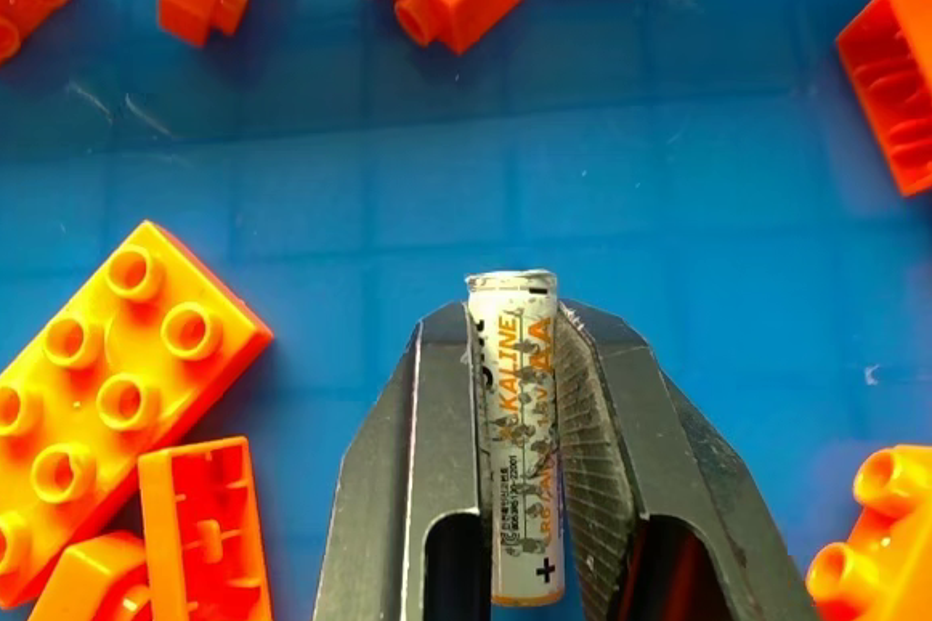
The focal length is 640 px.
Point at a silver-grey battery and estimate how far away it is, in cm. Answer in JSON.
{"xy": [514, 434], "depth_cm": 9.5}
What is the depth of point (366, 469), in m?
0.066
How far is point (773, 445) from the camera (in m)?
0.111
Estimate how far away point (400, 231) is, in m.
0.128
